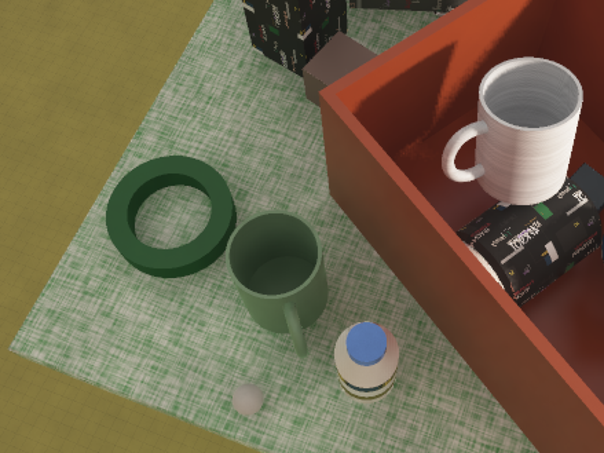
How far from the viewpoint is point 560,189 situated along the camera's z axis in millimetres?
594

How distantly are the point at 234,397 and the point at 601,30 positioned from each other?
44.2 cm

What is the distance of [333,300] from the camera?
66.2 cm

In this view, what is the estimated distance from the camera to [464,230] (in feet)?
1.979

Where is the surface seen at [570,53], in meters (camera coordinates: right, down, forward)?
(0.252, -0.163, 0.671)

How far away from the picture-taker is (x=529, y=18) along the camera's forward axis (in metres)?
0.645

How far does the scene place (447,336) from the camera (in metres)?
0.631

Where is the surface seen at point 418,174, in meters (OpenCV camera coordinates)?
(0.114, -0.051, 0.704)

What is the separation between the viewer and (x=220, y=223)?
0.676 metres

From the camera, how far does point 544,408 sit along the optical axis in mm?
515

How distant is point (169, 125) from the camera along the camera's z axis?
29.59 inches

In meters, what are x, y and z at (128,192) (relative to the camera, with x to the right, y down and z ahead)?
(-0.157, -0.031, 0.697)

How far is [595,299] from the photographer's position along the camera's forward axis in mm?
637
